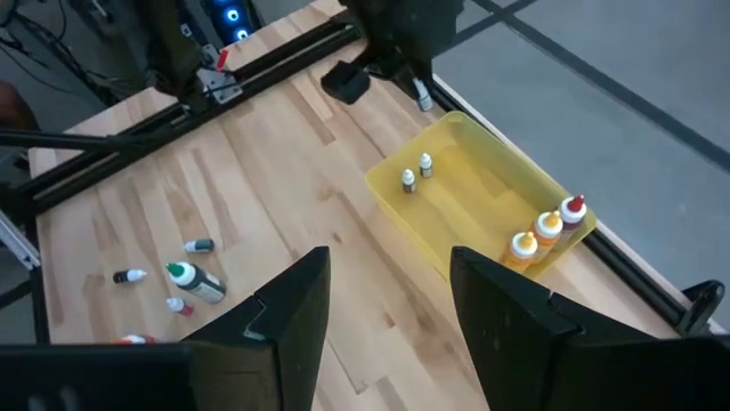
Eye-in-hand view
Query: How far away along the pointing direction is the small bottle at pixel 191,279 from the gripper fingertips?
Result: 12.3 inches more.
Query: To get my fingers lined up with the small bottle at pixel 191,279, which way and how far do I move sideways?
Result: Close to 9.1 inches to the left.
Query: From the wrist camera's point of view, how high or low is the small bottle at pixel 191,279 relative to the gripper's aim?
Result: Around 8.0 inches down, I think.
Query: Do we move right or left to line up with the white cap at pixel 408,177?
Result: It's right for the white cap at pixel 408,177.
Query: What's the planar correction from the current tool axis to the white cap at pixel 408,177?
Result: You'd move 2.2 inches to the right and 4.1 inches down.
